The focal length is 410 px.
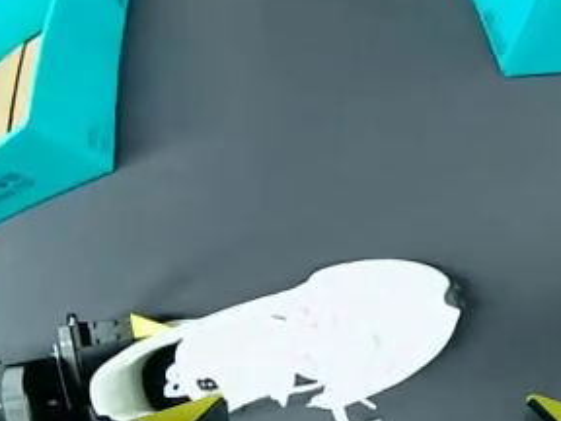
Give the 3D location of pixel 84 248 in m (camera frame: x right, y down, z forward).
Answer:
(-0.222, 0.036, 0.422)

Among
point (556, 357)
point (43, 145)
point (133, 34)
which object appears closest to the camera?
point (556, 357)

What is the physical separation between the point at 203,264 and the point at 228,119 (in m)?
0.141

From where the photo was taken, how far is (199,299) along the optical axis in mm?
371

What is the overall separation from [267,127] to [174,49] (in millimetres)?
168

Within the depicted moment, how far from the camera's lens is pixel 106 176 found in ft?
1.414

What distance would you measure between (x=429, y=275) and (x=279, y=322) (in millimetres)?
113

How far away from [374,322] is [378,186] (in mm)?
130

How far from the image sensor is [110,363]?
0.277 m

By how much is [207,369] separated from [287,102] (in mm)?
251

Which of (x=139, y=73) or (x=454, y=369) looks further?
(x=139, y=73)

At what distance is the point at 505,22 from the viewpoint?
294 mm

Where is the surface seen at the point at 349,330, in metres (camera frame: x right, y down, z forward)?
(0.044, 0.079, 0.260)

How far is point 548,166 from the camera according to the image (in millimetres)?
309

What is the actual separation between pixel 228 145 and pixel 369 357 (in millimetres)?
237

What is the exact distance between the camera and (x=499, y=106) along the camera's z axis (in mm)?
332

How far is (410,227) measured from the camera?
33.3cm

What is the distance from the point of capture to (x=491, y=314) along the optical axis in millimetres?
299

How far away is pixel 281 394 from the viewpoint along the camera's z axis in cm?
26.3

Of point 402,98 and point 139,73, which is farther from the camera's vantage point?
point 139,73

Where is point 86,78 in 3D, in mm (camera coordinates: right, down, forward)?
(-215, -142, 392)

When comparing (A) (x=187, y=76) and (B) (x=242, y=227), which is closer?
(B) (x=242, y=227)

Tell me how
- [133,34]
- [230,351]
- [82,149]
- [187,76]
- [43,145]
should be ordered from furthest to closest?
[133,34] → [187,76] → [82,149] → [43,145] → [230,351]
